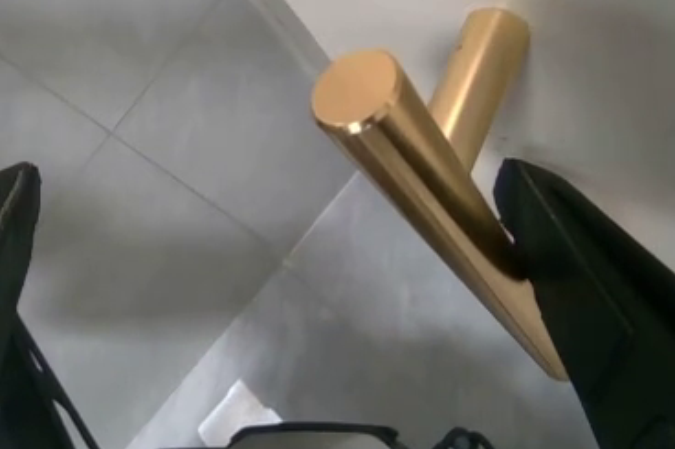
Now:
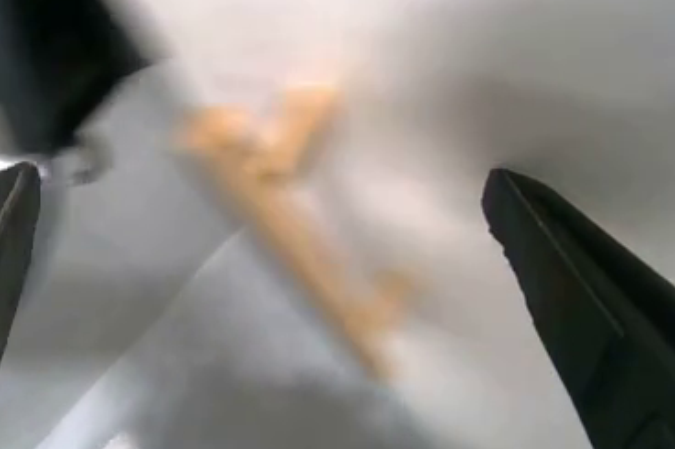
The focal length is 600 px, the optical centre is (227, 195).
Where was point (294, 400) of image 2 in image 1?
[426, 357]
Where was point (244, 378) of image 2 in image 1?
[370, 334]
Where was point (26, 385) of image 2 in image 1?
[148, 347]
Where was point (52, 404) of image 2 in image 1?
[173, 360]
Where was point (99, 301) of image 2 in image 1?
[214, 258]
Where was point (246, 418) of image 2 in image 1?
[374, 376]
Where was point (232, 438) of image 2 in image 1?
[359, 397]
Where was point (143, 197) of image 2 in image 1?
[254, 149]
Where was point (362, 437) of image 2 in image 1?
[506, 397]
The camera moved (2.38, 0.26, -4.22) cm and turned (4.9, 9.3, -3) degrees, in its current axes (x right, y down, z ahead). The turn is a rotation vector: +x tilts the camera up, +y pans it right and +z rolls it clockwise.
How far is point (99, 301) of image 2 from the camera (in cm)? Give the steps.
Same point in image 1: (214, 258)
Lens distortion: small
Corrected for the turn = (214, 258) rotated by (-4.9, -9.3, 3) degrees = (110, 309)
Shift in x = 110 − 99 = 11 px
Pixels from centre = 110 − 227 = -117 px
Depth = (focal length × move right − pixels from centre × move ahead) / shift = (600 × 2.38 − (-117) × (-4.22)) / 11 = (1428 − 493.74) / 11 = 934.26 / 11 = 84.9 cm
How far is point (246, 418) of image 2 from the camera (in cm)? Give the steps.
Same point in image 1: (374, 376)
Lens distortion: small
Corrected for the turn = (374, 376) rotated by (-4.9, -9.3, 3) degrees = (266, 433)
Shift in x = 266 − 246 = 20 px
Pixels from centre = 266 − 227 = 39 px
Depth = (focal length × move right − pixels from centre × move ahead) / shift = (600 × 2.38 − 39 × (-4.22)) / 20 = (1428 − (-164.58)) / 20 = 1592.58 / 20 = 79.6 cm
